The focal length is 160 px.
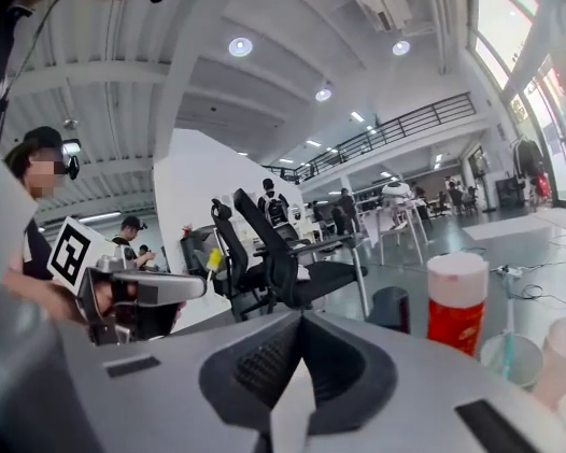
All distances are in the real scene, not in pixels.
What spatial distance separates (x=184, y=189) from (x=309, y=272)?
2.728 metres

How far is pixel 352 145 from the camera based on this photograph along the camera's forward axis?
566.9 centimetres

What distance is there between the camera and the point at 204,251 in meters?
2.046

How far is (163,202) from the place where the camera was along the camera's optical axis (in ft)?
7.499

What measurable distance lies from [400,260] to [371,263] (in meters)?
0.417

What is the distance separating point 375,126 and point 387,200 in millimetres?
5090

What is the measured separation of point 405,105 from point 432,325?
263.71 inches

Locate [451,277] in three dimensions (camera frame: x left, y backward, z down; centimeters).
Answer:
(-14.2, -9.2, 4.3)

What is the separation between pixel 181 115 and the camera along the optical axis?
479.2cm

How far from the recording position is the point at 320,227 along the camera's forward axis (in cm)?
529.5

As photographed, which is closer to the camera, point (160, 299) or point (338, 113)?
point (160, 299)

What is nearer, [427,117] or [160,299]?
[160,299]

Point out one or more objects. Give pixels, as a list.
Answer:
- teal toothbrush (508, 337)

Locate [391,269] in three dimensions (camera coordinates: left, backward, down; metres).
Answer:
(-1.283, -1.646, 0.517)

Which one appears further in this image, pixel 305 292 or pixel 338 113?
pixel 338 113

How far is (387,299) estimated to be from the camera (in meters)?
0.150

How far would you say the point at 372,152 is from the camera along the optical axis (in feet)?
15.792

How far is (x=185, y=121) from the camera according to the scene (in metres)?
5.143
